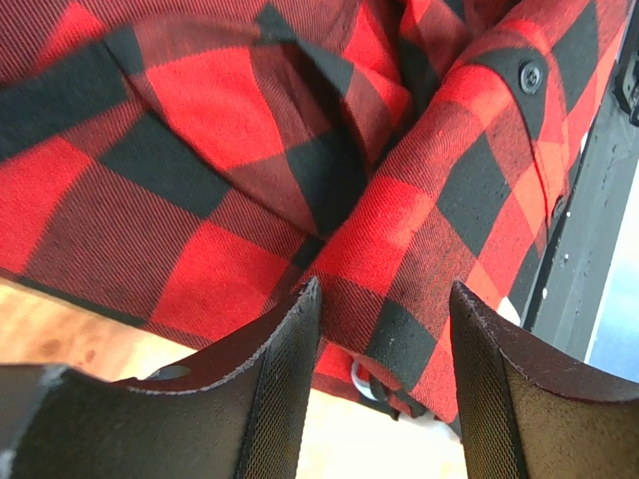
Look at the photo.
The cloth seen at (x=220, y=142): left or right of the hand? left
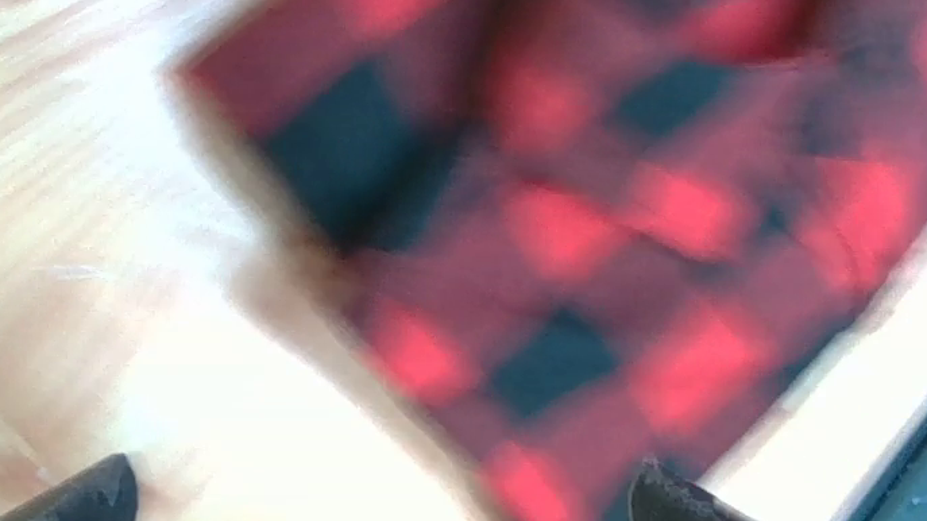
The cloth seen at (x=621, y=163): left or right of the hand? right
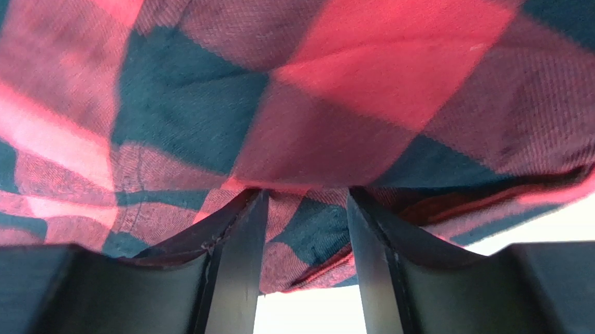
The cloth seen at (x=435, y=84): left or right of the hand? right
